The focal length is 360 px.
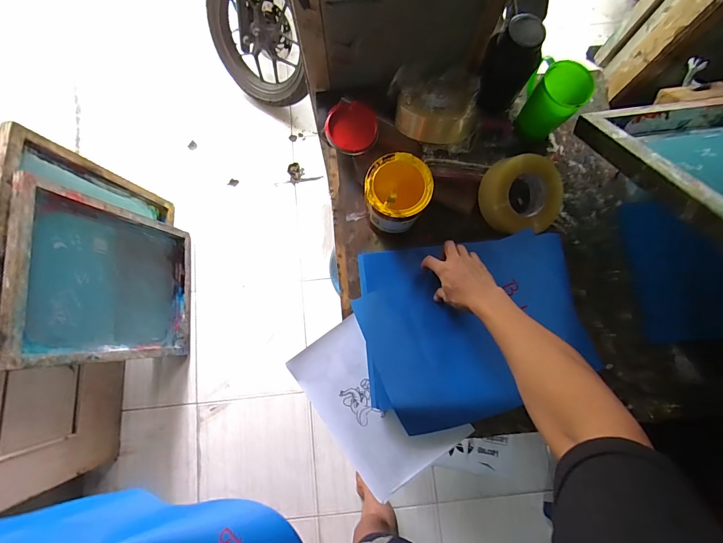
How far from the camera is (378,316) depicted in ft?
2.140

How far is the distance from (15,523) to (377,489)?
0.493 m

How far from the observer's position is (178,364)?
1280mm

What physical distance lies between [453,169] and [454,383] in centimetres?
38.9

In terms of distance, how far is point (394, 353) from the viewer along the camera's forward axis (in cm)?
64.4

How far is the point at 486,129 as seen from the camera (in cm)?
70.7

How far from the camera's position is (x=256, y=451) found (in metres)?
1.226

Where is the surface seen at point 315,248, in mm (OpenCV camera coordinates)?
(-174, -86, 1354)

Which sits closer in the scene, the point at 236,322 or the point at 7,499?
the point at 7,499

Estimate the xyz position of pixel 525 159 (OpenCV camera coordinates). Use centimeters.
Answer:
(28.9, -19.7, 62.7)

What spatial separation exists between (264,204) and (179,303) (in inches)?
19.05

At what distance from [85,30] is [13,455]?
74.34 inches

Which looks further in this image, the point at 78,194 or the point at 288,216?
the point at 288,216

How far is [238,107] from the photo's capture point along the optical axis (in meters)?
1.526

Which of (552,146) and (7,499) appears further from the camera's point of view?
(7,499)

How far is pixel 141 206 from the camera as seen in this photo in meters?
1.258

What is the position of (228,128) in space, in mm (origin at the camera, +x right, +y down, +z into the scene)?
(-549, -591, 1477)

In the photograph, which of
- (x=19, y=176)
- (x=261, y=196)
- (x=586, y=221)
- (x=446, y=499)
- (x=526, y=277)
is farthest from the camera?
(x=261, y=196)

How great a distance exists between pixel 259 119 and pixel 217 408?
1144mm

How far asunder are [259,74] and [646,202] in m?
1.335

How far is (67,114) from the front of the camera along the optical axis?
1.428m

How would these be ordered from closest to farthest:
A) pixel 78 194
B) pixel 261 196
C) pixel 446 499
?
pixel 78 194 < pixel 446 499 < pixel 261 196

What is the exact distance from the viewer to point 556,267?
63.0 cm
